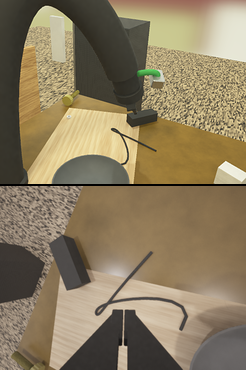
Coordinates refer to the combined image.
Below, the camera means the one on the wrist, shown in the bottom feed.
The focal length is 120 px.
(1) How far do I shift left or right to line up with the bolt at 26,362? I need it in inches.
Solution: 9.4 inches left
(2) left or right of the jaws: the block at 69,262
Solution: left
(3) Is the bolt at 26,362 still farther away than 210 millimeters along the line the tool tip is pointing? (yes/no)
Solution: no
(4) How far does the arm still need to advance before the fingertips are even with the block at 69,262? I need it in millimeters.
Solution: 131 millimeters
